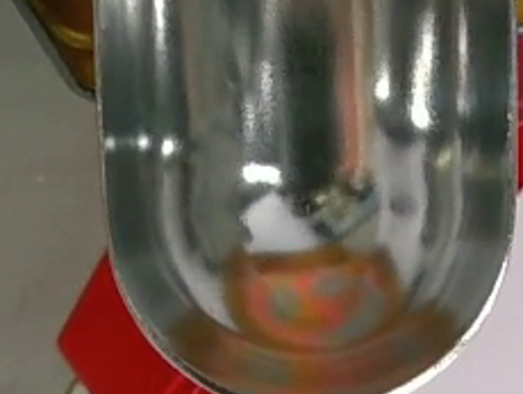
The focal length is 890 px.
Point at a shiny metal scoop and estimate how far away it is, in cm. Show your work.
Position in the image: (308, 67)
Endpoints: (103, 80), (514, 67)
Size in pixels = √((514 - 103)² + (80 - 67)²) = 411 px
True size ≈ 5.6 cm
Distance = focal length · true size / size in pixels = 890 · 5.6 / 411 = 12.1 cm
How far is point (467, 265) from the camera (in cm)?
12.7
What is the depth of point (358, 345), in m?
0.126
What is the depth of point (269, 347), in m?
0.124
